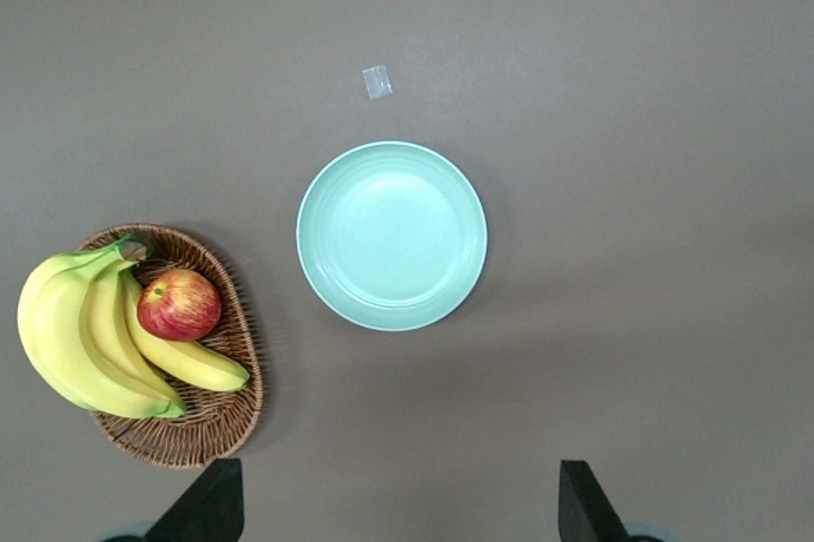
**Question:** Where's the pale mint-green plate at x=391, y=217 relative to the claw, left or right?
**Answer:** left

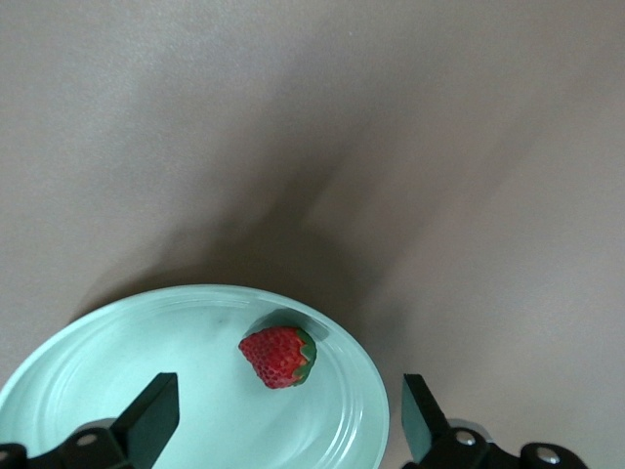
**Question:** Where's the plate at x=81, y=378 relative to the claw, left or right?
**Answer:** left

